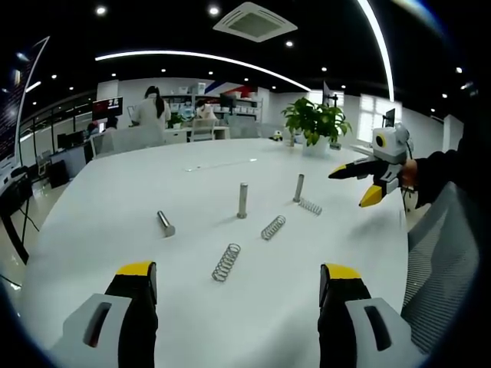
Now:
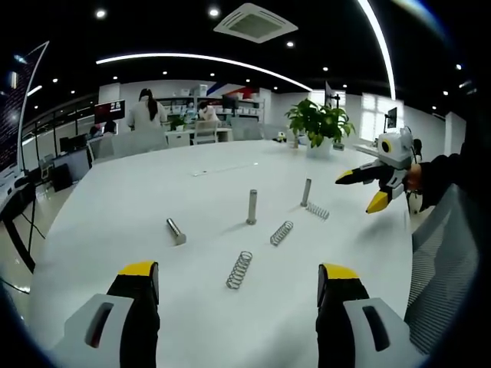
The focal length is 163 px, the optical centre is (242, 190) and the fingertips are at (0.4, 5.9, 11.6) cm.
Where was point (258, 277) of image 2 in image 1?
[246, 271]
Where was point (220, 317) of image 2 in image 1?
[205, 309]
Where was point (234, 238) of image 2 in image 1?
[224, 231]
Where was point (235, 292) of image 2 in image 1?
[222, 285]
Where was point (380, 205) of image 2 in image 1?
[374, 198]
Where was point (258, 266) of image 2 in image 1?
[246, 259]
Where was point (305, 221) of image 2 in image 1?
[298, 216]
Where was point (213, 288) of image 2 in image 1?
[201, 281]
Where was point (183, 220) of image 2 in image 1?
[174, 214]
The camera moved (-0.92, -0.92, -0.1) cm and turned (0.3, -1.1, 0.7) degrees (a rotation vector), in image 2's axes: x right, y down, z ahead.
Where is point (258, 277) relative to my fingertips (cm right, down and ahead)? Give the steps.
In image 1: (246, 271)
Lens distortion: too large to triangulate
Depth by eye ≈ 16.9 cm
Right of the camera ≈ 1.8 cm
Down from the camera ≈ 10.1 cm
From the fingertips = (right, down, depth) - fingertips = (1.8, 10.1, 16.9) - (0.4, 5.9, 11.6) = (1.4, 4.2, 5.3) cm
Would the fingertips close on that exact spot? no
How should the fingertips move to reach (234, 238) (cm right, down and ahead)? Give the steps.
In image 1: (224, 231)
Lens distortion: small
Corrected for the turn = (224, 231) rotated by (-0.3, 1.1, -0.7) degrees = (228, 232)
Disparity in x = 228 - 234 = -6 px, too small to triangulate
Depth by eye ≈ 23.3 cm
Right of the camera ≈ -1.2 cm
Down from the camera ≈ 7.1 cm
From the fingertips = (right, down, depth) - fingertips = (-1.2, 7.1, 23.3) - (0.4, 5.9, 11.6) = (-1.6, 1.2, 11.7) cm
Would the fingertips close on that exact spot? no
